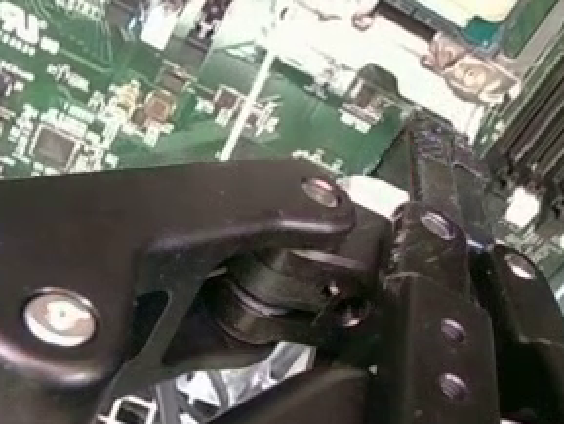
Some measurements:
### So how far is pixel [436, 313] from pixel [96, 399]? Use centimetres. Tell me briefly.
Estimated: 4.1 cm.

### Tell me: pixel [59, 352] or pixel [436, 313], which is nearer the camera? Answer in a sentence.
Pixel [59, 352] is closer to the camera.

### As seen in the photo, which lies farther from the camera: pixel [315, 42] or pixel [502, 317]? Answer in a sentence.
Pixel [315, 42], it's more distant.

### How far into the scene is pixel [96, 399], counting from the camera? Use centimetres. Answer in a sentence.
I'd estimate 7.1 cm.

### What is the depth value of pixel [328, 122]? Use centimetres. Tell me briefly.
Roughly 23.3 cm.

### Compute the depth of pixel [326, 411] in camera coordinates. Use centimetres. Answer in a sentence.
It's roughly 7.9 cm from the lens.

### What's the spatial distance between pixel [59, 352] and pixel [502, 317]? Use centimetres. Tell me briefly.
roughly 6.5 cm

